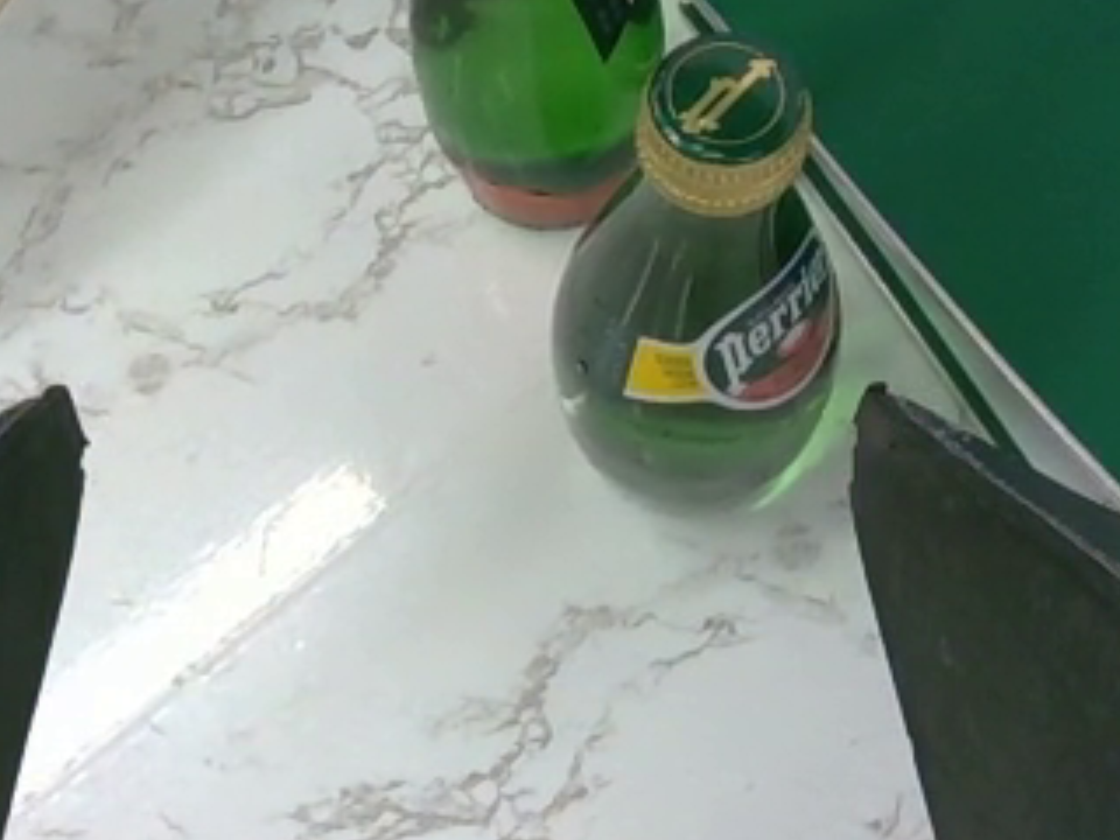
Q: Suppose the robot's fingers can barely span the bottle cap at (722, 138). Would they span the green-capped bottle at (537, 22)?
A: no
Q: After rotating the image 360 degrees, is the green-capped bottle at (537, 22) on the right or left of the bottle cap at (722, 138)?
A: left
Q: Suppose the green-capped bottle at (537, 22) exactly fills one box and the bottle cap at (722, 138) exactly fills another. Which box holds the bottle cap at (722, 138), the smaller box or the bigger box?
A: the smaller box
Q: If the green-capped bottle at (537, 22) is to end up where the bottle cap at (722, 138) is now, must it go right or left in the camera view?
A: right
